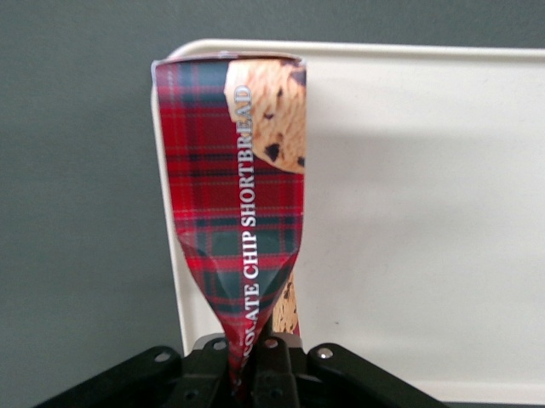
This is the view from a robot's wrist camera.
Moving the cream tray at (417,221) horizontally to reach the red cookie box at (234,205): right or left?
left
The cream tray at (417,221) doesn't move, so does the red cookie box at (234,205) have to travel farther from the camera or closer to the camera to get to it?
farther
Is the gripper opening of 0.055 meters too narrow to fit around the red cookie box at (234,205)? Answer yes or no.
no
